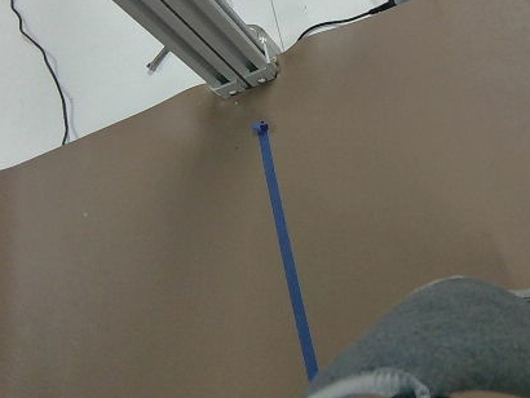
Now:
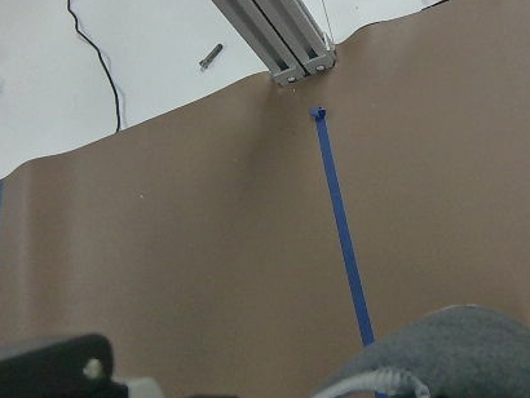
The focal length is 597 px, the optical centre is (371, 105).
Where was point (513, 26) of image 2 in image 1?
[455, 35]
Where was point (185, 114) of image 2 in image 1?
[128, 128]
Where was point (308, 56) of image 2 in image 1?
[248, 69]
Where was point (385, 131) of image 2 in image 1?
[328, 146]
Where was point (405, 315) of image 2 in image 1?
[346, 336]
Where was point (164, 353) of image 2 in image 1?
[111, 376]
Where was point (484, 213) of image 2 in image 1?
[423, 231]
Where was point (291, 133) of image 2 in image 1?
[234, 148]
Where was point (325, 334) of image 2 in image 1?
[268, 355]
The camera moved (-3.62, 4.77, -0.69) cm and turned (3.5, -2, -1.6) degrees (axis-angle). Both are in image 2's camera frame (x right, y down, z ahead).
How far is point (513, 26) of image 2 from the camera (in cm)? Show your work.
In image 1: (455, 35)
Lens distortion: small
Corrected for the turn = (455, 35) rotated by (-3.5, 2, 1.6) degrees = (477, 74)
Parallax in y = 74 - 26 = 48 px
Pixels from centre = 74 - 105 = -31 px
Depth = (focal length × move down - pixels from centre × move ahead) / parallax = (597 × 4.77 - (-31) × (-0.69)) / 48 = (2847.69 - 21.39) / 48 = 2826.3 / 48 = 58.9 cm
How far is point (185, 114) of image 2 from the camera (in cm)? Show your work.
In image 1: (128, 128)
Lens distortion: small
Corrected for the turn = (128, 128) rotated by (-3.5, 2, 1.6) degrees = (150, 158)
Parallax in y = 158 - 114 = 44 px
Pixels from centre = 158 - 105 = 53 px
Depth = (focal length × move down - pixels from centre × move ahead) / parallax = (597 × 4.77 - 53 × (-0.69)) / 44 = (2847.69 - (-36.57)) / 44 = 2884.26 / 44 = 65.6 cm
